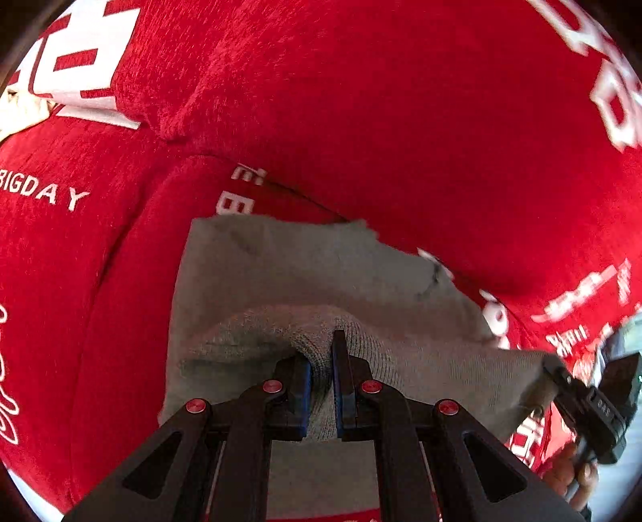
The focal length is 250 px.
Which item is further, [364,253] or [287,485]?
[364,253]

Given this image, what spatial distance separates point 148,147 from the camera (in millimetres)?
192

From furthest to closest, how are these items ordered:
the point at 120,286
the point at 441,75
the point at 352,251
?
the point at 352,251
the point at 120,286
the point at 441,75

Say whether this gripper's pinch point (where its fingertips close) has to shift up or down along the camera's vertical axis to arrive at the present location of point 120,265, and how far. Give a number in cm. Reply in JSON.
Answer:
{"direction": "up", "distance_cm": 4.2}

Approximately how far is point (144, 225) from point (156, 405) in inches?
6.09

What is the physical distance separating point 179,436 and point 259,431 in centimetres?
2.5

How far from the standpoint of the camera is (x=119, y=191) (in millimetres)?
168

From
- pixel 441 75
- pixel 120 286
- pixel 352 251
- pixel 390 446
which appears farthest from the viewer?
pixel 352 251

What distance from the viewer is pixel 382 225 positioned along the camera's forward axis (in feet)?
0.782

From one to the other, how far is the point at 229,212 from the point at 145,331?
12.4 centimetres

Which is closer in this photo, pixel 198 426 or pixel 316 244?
pixel 198 426

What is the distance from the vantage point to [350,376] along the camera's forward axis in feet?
0.282

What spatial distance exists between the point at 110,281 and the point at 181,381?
115 mm

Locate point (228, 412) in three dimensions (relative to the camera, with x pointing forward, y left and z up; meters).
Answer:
(0.069, 0.031, -0.046)

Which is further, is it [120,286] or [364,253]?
[364,253]

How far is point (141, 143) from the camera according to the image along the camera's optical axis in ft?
0.620

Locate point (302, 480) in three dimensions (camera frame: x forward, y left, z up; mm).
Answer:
(141, 15, -158)

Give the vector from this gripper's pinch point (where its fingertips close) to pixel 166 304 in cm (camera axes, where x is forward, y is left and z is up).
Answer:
(3.6, 12.2, 1.0)

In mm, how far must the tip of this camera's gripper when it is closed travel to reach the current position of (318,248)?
103

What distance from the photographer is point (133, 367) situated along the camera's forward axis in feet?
0.466

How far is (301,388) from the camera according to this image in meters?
0.080

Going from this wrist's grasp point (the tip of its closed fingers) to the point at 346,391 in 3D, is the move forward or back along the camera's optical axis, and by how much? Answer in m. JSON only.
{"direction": "back", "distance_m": 0.052}

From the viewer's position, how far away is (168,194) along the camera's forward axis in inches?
7.70

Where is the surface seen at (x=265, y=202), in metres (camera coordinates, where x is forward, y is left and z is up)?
(0.218, 0.052, 0.066)

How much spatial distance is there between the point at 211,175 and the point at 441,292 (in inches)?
10.83

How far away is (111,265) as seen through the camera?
6.23 inches

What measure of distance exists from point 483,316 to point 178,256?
0.364 m
